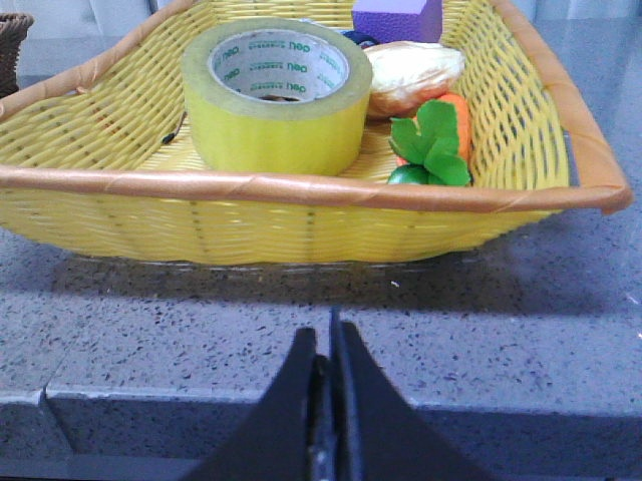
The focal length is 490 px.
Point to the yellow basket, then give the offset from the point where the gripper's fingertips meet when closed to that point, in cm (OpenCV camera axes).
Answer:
[301,215], offset (-1.0, -3.7, 8.3)

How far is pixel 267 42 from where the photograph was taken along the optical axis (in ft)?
1.04

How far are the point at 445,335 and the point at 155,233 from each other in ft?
0.43

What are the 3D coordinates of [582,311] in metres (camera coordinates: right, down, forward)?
(0.111, 0.034, 0.208)

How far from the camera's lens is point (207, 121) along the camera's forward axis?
269 millimetres

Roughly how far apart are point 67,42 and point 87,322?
0.62 meters

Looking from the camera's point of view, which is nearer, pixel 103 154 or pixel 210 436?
pixel 210 436

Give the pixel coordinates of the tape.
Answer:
[278, 95]

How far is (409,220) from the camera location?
0.663 ft

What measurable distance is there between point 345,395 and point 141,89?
34.3cm

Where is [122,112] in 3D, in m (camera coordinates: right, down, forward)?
(-0.133, -0.080, 0.341)

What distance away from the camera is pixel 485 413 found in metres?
0.17

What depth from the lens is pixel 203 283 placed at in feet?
0.77

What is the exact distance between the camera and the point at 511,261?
0.24m

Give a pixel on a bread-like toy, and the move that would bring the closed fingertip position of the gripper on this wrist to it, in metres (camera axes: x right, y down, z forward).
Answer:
(413,71), offset (0.059, -0.134, 0.203)

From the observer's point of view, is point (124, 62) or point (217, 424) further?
point (124, 62)

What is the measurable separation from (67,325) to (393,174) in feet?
0.55

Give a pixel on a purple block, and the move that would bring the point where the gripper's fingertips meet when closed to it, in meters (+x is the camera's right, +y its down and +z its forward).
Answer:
[395,18], offset (0.060, -0.202, 0.284)

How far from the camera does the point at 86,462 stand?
20.3 cm

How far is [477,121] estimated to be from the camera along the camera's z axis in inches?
12.54

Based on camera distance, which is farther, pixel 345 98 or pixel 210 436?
pixel 345 98
